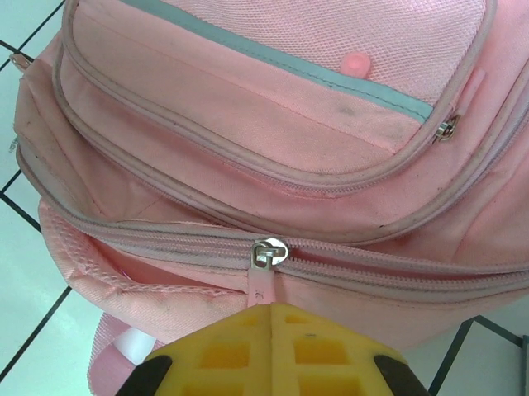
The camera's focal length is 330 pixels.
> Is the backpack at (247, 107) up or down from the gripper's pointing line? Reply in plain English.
For pointing at the backpack at (247, 107), the required vertical shift in the gripper's own frame is up.
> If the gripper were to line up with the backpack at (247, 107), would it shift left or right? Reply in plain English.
The backpack at (247, 107) lies to the gripper's left.
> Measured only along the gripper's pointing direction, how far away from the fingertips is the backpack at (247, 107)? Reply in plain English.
The axial distance from the jaws to the backpack at (247, 107) is 9 centimeters.
